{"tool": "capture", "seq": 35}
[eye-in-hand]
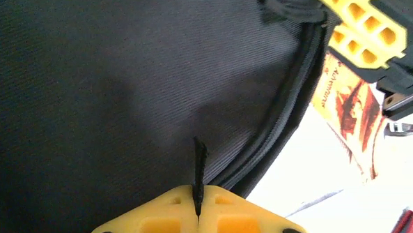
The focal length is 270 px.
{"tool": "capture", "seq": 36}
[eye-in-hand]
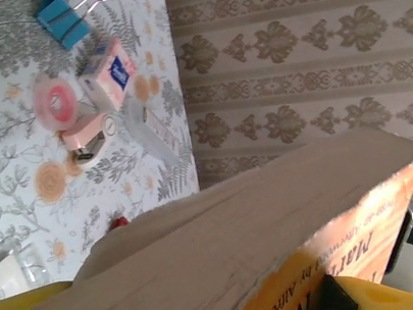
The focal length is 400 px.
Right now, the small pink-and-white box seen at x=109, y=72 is 0.377 m from the gripper tips.
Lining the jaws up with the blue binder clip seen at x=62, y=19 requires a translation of 0.134 m left and 0.021 m up.
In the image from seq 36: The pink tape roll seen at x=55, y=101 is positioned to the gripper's left.
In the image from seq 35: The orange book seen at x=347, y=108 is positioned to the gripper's right.
